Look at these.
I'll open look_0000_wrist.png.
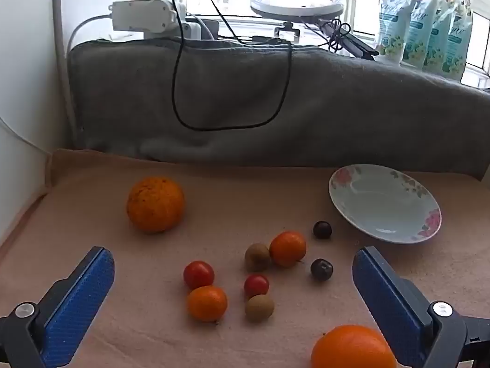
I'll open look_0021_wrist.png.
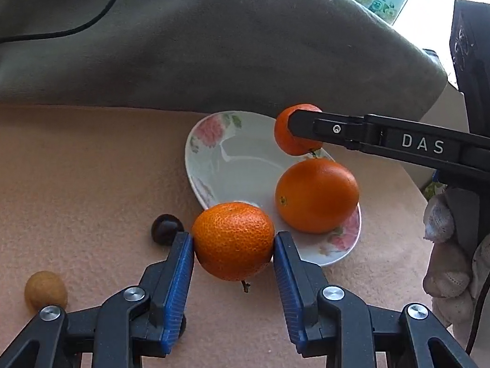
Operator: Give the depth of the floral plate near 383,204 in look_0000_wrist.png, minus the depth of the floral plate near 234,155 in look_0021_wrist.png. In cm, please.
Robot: 10.9 cm
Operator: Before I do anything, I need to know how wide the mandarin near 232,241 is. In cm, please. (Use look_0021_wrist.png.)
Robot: Approx. 3.4 cm
